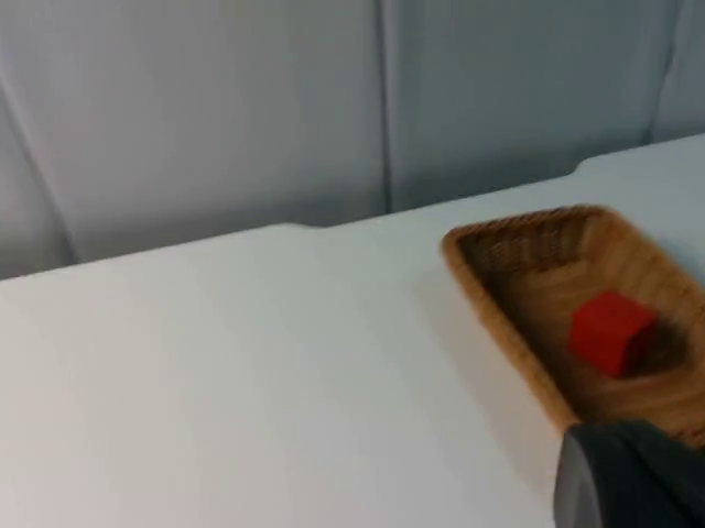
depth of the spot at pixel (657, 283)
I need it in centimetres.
Depth: 65.2 centimeters.
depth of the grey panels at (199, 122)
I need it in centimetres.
Depth: 77.4 centimeters.
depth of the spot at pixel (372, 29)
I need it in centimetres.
Depth: 75.6 centimeters.
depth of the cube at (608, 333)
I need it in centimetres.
Depth: 57.9 centimeters.
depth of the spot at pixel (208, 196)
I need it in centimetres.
Depth: 83.6 centimeters.
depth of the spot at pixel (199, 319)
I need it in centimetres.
Depth: 69.4 centimeters.
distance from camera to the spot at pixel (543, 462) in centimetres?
It's roughly 53.6 centimeters from the lens.
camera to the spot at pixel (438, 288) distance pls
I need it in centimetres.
The camera is 71.0 centimeters from the spot at pixel (438, 288).
